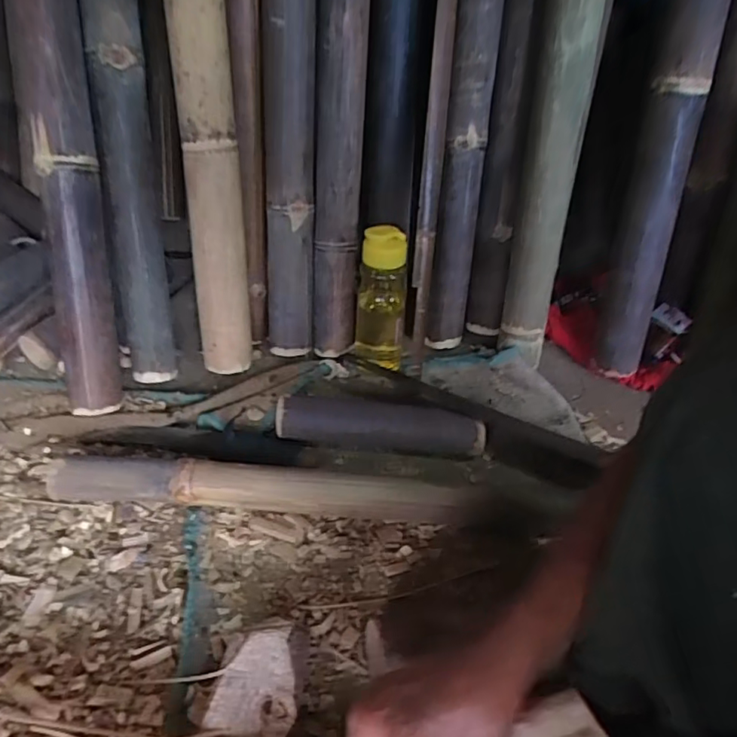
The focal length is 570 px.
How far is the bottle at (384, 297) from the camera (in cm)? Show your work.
Endpoints: (388, 224), (377, 365)
Actual span ≈ 20.3 cm
Span in the image = √((388 − 377)² + (365 − 224)²) = 141 px
Distance = focal length × actual span / span in the image = 570 × 20.3 / 141 = 82.1 cm
